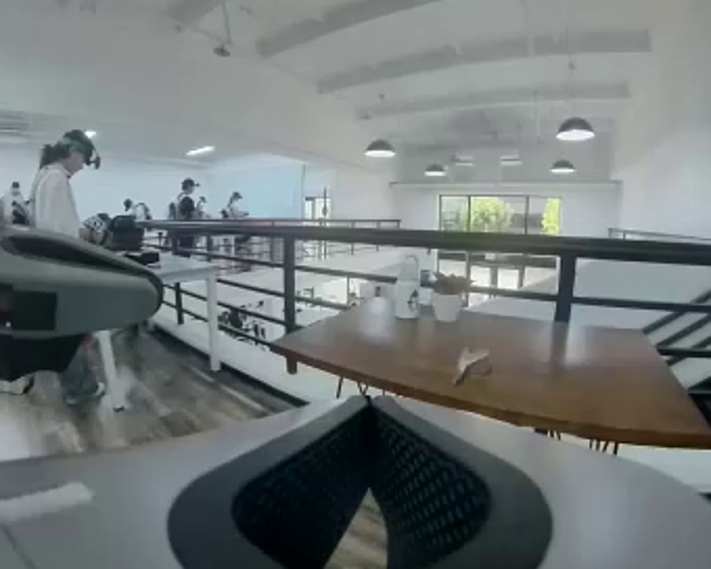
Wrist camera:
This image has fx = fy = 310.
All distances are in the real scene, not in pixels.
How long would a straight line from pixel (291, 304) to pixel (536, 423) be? 1.51 m
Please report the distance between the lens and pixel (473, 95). 4.67 m
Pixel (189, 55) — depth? 3.47 m
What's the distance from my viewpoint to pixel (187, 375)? 2.07 m
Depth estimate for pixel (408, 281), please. 1.05 m
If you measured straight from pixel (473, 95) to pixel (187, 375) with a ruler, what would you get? 5.68 m
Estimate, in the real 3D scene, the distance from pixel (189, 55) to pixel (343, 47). 2.23 m
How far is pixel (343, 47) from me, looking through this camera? 3.85 m
